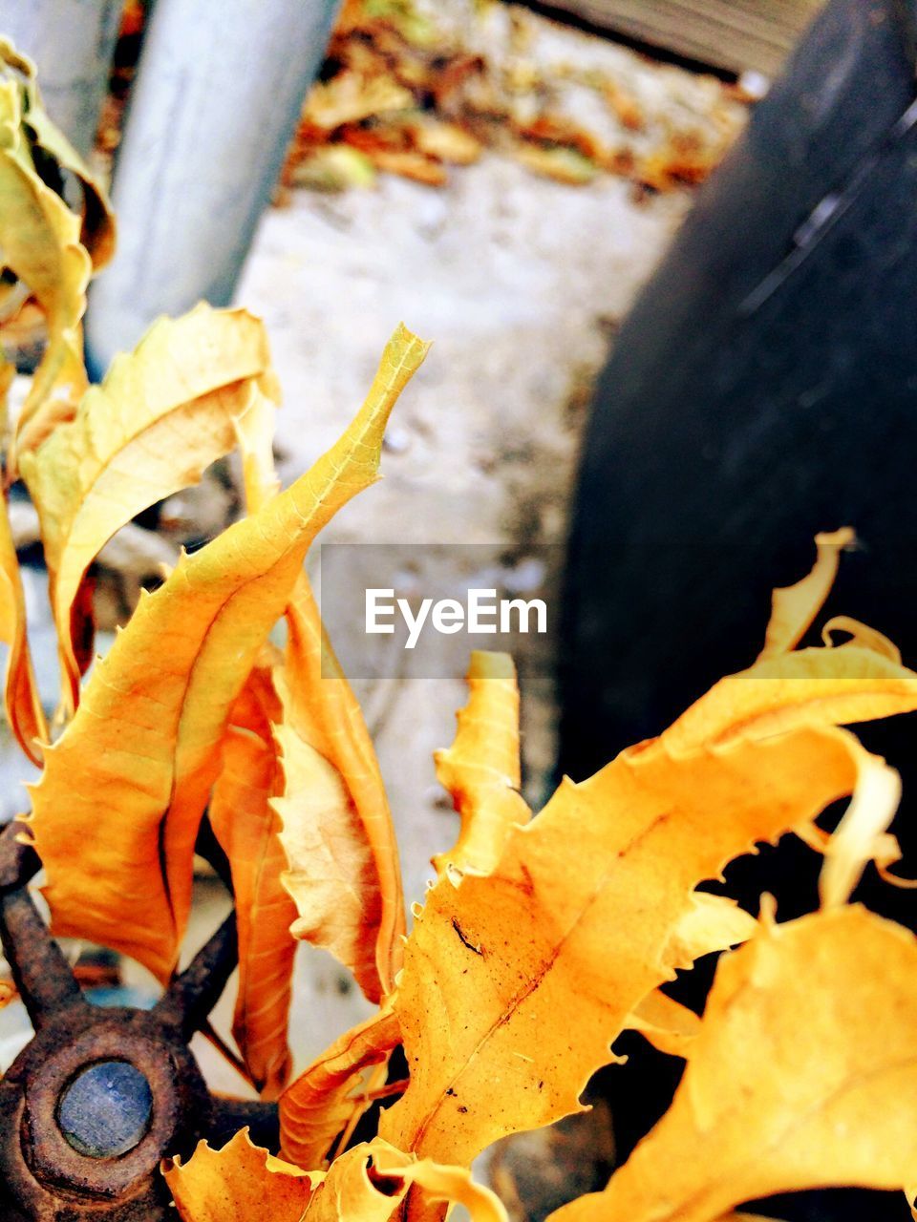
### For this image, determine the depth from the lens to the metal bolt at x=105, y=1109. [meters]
0.186 m.

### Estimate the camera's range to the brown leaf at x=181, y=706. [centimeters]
18.4 cm.

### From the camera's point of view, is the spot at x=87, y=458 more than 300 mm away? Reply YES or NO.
NO.

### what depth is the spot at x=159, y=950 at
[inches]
8.3 in.

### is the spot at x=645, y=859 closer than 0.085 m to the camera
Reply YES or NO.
NO.

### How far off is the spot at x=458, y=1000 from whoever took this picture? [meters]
0.164 m.

